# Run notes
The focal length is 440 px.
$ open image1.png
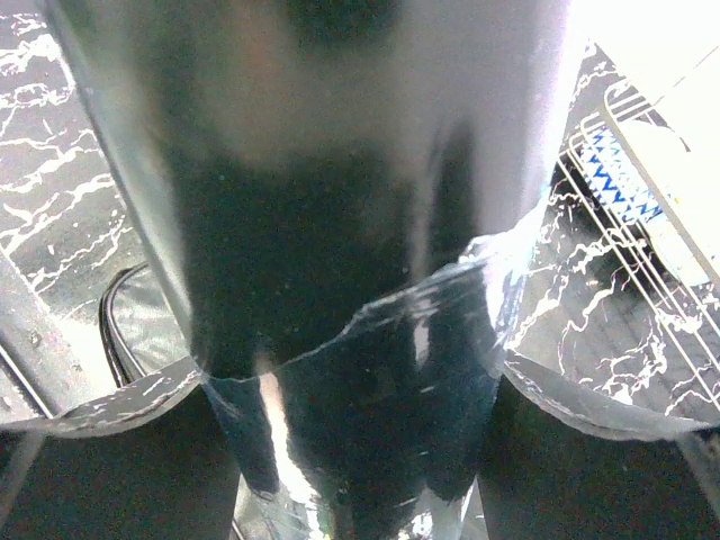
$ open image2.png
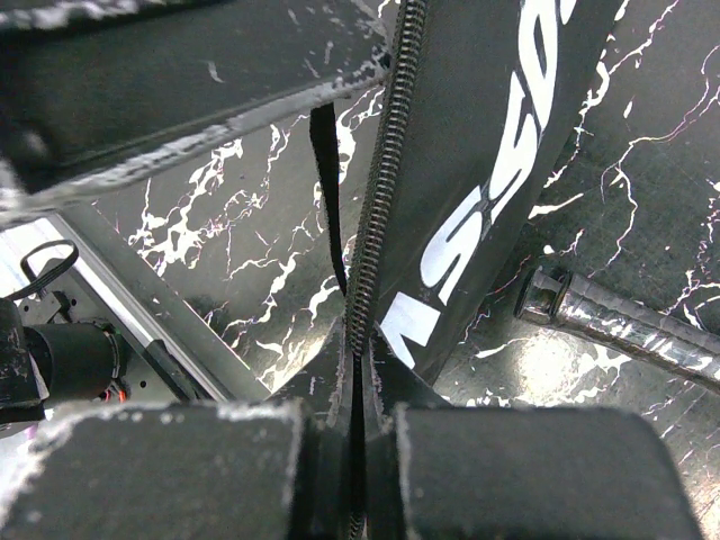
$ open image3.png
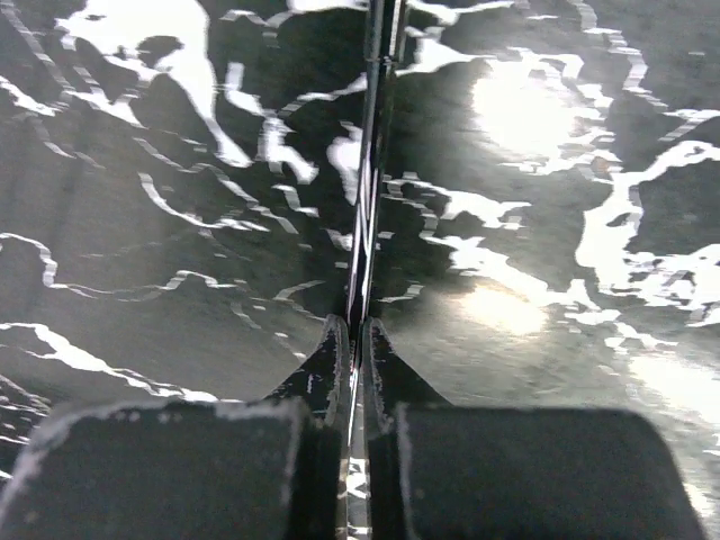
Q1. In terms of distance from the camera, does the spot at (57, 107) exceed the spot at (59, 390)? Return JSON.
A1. {"result": false}

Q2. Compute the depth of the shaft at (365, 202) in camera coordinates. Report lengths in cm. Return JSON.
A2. {"result_cm": 13.0}

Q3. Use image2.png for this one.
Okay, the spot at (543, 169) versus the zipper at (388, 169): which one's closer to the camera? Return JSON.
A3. {"result": "zipper at (388, 169)"}

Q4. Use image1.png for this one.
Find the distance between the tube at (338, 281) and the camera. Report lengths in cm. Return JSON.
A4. {"result_cm": 5.4}

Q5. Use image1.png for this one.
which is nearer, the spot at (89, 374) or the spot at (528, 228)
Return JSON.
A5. {"result": "spot at (528, 228)"}

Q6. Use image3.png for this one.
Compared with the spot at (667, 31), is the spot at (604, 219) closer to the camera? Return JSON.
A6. {"result": false}

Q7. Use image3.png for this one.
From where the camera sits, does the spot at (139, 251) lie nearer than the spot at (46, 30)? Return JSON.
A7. {"result": false}

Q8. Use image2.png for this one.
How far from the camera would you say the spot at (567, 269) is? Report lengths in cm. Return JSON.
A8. {"result_cm": 26.6}

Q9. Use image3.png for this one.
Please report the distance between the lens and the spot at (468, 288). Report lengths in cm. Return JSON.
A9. {"result_cm": 14.1}

